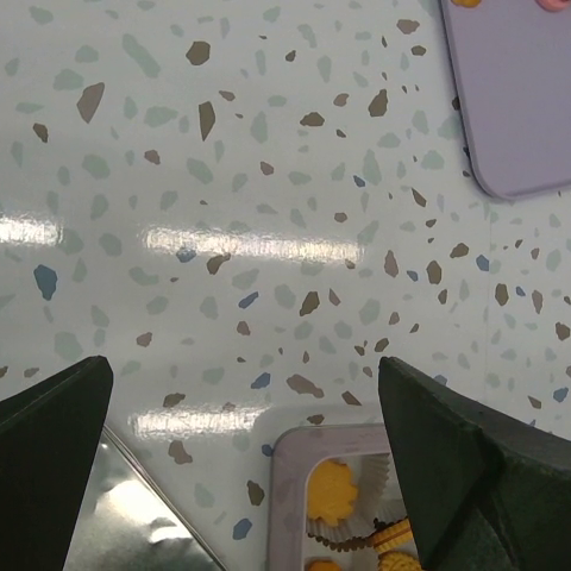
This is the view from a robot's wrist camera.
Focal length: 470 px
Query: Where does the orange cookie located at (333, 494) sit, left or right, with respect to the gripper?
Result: Right.
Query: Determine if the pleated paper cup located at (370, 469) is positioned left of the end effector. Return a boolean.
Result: False
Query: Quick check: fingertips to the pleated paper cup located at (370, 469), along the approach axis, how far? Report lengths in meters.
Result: 0.042 m.
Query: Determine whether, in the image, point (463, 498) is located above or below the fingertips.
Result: Below.
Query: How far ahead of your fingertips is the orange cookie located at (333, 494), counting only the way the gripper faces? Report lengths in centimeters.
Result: 2.5 cm.
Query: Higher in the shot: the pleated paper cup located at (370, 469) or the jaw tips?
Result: The jaw tips.
